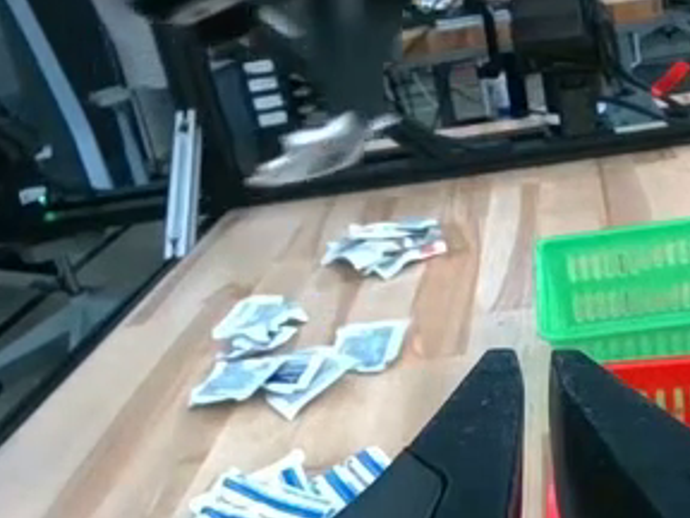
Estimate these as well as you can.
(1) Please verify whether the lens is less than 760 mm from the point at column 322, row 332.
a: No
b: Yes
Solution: b
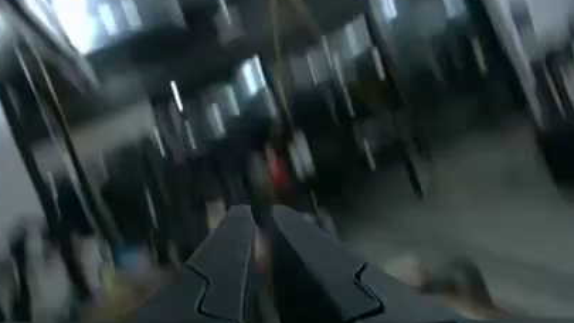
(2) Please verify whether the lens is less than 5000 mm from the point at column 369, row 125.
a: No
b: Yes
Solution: b
